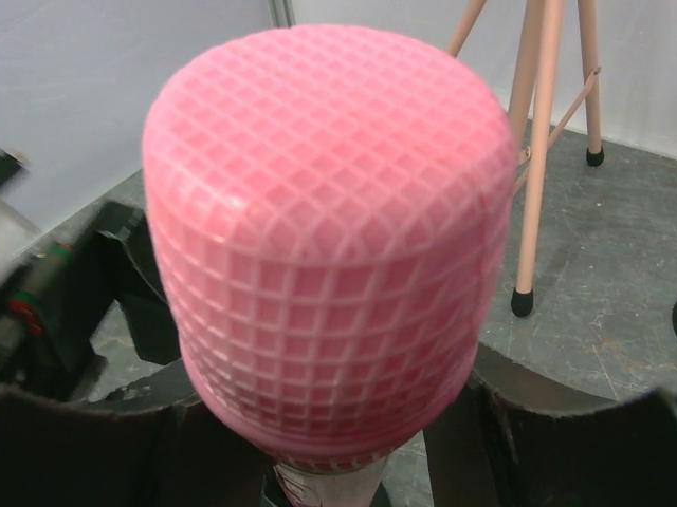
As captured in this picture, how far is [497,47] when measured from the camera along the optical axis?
2.068ft

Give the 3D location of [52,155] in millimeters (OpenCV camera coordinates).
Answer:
(-390, -134, 631)

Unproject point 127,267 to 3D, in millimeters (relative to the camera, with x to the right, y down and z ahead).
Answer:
(-89, 6, 195)

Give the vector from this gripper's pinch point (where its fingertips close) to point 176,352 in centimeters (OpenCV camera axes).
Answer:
(-8.5, 3.3, 8.7)

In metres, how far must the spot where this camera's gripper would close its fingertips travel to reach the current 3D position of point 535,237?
0.293

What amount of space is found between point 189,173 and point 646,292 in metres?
0.491

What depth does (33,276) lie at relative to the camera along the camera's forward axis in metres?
0.164

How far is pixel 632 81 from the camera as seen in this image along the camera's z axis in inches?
21.41

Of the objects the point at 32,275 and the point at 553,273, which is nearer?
the point at 32,275

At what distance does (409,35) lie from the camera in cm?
70.3

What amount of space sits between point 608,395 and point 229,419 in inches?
15.54

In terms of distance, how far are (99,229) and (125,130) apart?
0.587 metres

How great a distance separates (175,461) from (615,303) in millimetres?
462

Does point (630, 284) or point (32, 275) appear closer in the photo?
point (32, 275)

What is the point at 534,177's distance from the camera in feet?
1.199

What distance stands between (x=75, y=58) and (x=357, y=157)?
701 mm

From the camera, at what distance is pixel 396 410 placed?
64 mm

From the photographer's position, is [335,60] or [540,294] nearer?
[335,60]

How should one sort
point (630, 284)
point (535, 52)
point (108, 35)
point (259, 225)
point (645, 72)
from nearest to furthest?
point (259, 225) < point (535, 52) < point (630, 284) < point (645, 72) < point (108, 35)

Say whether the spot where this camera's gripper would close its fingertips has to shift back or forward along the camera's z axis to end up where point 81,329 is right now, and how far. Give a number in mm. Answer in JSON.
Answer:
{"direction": "forward", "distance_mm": 42}

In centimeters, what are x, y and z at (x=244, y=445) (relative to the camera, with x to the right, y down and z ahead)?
(-1.9, 3.9, 9.2)

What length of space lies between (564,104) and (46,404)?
2.270 feet

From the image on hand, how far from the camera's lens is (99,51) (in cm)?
62.6

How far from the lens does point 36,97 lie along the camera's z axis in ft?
1.933

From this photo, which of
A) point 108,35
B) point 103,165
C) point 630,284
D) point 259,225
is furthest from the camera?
point 103,165

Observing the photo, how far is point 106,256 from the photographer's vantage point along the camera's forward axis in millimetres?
194

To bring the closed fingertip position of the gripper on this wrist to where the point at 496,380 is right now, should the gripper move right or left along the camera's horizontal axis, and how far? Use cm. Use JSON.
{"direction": "right", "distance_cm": 2.6}
